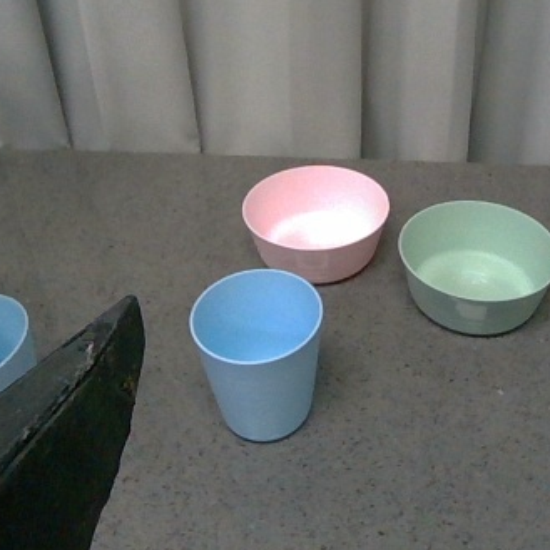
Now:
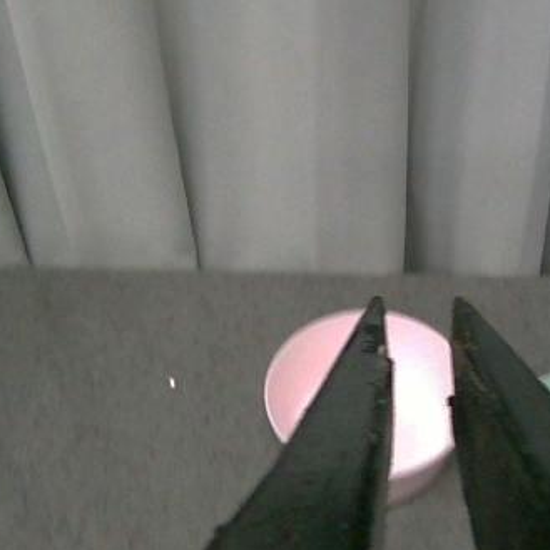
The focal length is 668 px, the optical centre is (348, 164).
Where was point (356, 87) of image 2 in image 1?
[319, 4]
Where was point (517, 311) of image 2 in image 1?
[442, 183]
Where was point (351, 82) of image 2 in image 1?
[315, 0]
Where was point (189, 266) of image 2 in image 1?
[194, 150]
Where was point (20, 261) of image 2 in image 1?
[65, 145]
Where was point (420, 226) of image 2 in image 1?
[373, 123]
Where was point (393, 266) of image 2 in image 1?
[351, 151]
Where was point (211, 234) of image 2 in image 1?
[211, 126]
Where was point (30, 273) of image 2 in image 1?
[73, 153]
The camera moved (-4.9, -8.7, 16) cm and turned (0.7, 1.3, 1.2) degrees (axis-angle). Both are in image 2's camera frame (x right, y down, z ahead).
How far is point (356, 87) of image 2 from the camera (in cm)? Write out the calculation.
In image 1: (319, 4)
Lens distortion: small
Without the rotation = (319, 4) rotated by (-0.7, -1.3, -1.2) degrees = (301, 13)
Disparity in y = 13 - 87 = -74 px
Pixels from centre = 13 - 164 = -151 px
Depth = (focal length × move down - pixels from centre × move ahead) / disparity = (668 × (-8.7) - (-151) × 16) / (-74) = (-5811.6 - (-2416)) / (-74) = -3395.6 / (-74) = 45.9 cm
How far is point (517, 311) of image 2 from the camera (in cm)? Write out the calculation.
In image 1: (442, 183)
Lens distortion: small
Without the rotation = (442, 183) rotated by (-0.7, -1.3, -1.2) degrees = (427, 189)
Disparity in y = 189 - 311 = -122 px
Pixels from centre = 189 - 164 = 25 px
Depth = (focal length × move down - pixels from centre × move ahead) / disparity = (668 × (-8.7) - 25 × 16) / (-122) = (-5811.6 - 400) / (-122) = -6211.6 / (-122) = 50.9 cm
